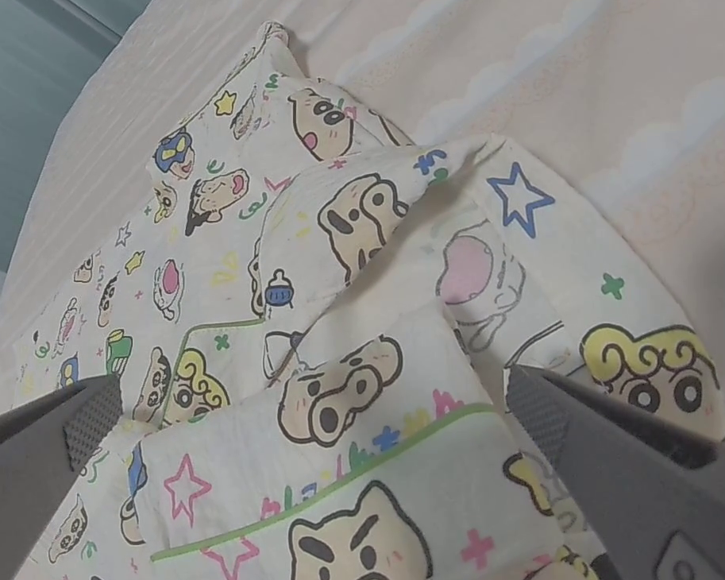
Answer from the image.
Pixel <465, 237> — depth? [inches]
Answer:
It's 6.2 inches away.
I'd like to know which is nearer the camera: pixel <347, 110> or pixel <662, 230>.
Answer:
That's pixel <662, 230>.
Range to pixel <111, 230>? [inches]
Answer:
The camera is 15.3 inches from pixel <111, 230>.
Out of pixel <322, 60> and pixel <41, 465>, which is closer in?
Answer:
Pixel <41, 465> is nearer the lens.
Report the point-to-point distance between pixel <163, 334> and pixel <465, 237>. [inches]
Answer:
Around 8.0 inches, point to point.
